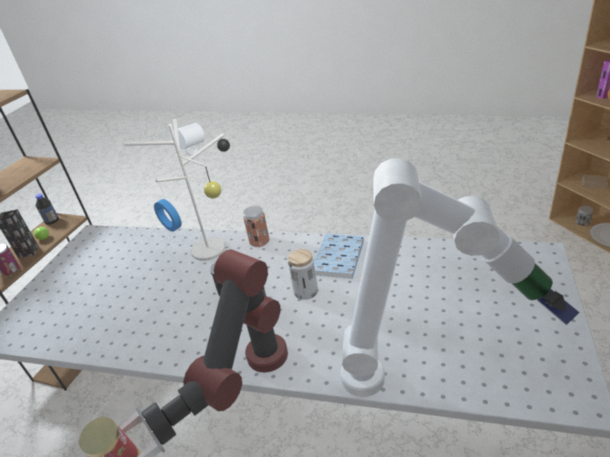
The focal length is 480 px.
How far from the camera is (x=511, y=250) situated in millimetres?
958

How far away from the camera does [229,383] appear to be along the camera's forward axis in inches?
40.92

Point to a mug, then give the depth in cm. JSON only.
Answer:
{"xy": [191, 137], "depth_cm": 169.0}

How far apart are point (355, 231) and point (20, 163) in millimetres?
1806

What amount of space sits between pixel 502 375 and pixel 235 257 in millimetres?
727

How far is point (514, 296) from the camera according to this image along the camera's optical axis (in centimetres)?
141.1

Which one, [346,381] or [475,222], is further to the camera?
[346,381]

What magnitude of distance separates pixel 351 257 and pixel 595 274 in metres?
1.534

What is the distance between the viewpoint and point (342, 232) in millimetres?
2968

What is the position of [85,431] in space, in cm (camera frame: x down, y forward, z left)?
(38.5, 90.9, 41.7)

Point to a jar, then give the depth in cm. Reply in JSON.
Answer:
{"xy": [303, 274], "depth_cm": 144.2}

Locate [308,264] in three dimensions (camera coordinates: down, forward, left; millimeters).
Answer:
(108, 1437, -10)

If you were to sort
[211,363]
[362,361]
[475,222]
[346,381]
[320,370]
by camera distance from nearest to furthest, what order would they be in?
[475,222] → [211,363] → [362,361] → [346,381] → [320,370]

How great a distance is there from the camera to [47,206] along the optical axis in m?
2.203

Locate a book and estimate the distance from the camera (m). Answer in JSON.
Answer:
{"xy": [338, 256], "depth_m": 1.630}

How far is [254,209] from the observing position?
5.650ft

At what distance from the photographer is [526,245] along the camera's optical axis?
158.7 centimetres

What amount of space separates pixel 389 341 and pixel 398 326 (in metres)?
0.063

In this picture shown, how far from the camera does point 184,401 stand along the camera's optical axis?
1025 mm

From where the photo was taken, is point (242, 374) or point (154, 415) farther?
point (242, 374)
